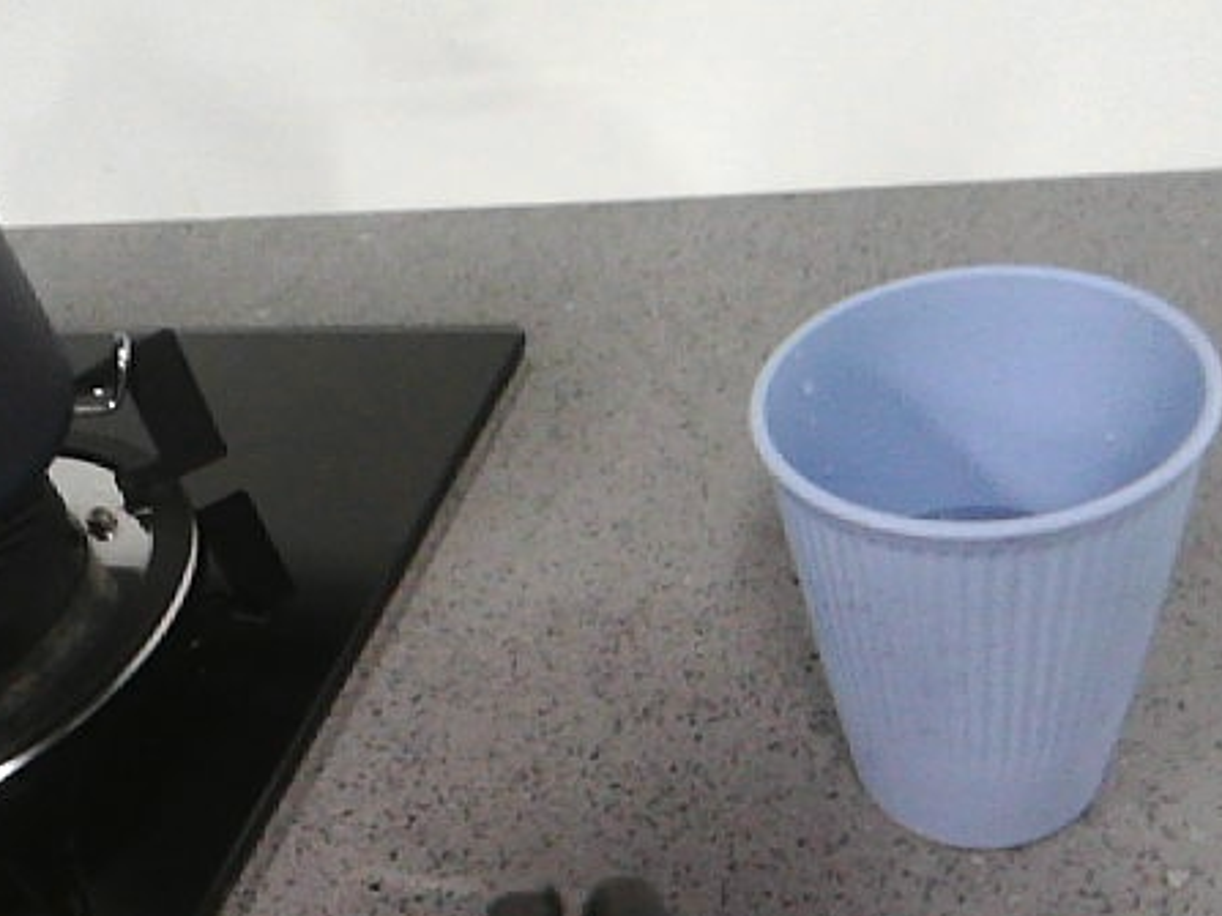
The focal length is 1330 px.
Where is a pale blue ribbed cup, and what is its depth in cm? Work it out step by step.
Position in the image: (980, 438)
Edge pixels: (867, 789), (1030, 267)
Span in the image = √((1030 − 867)² + (789 − 267)²) = 547 px
Physical span ≈ 11.6 cm
Depth = focal length × physical span ÷ span in the image = 1330 × 11.6 ÷ 547 = 28.2 cm
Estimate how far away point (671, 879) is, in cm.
31.0
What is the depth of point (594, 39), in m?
0.513
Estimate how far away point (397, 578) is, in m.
0.405
